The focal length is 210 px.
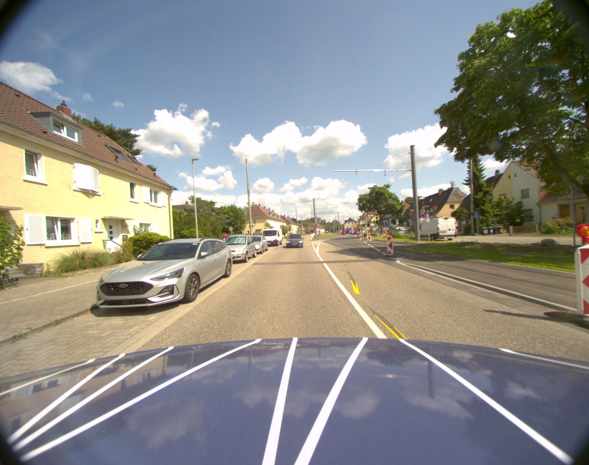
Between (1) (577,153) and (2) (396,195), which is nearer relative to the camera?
(1) (577,153)

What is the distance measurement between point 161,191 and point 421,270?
65.5 feet

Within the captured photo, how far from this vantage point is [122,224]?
13796 mm

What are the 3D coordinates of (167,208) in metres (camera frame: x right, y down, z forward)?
(-11.60, -2.37, 18.75)

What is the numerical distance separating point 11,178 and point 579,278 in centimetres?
1714

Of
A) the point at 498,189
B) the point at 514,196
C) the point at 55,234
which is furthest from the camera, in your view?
the point at 498,189

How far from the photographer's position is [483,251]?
1273 centimetres

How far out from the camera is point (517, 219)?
2591cm

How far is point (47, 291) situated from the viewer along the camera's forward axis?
6624mm

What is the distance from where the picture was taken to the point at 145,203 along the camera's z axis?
1598 cm

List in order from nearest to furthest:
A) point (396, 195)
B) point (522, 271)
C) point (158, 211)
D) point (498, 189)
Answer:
1. point (522, 271)
2. point (158, 211)
3. point (498, 189)
4. point (396, 195)

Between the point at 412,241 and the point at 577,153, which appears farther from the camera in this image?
the point at 412,241

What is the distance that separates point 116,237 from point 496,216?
39335 mm

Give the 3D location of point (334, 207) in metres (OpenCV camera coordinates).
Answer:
(9.44, -6.63, 50.75)

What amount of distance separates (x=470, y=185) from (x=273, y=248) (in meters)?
27.8

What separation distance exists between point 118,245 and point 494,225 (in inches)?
1513

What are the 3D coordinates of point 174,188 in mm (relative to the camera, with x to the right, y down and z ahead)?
(-11275, -4326, 19272)

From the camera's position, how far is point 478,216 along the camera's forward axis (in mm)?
25334

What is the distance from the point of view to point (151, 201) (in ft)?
55.8

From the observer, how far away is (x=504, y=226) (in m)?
27.9

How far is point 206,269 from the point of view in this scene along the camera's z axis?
565cm

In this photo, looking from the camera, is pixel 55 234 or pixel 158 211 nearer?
pixel 55 234

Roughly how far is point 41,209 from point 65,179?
6.44ft
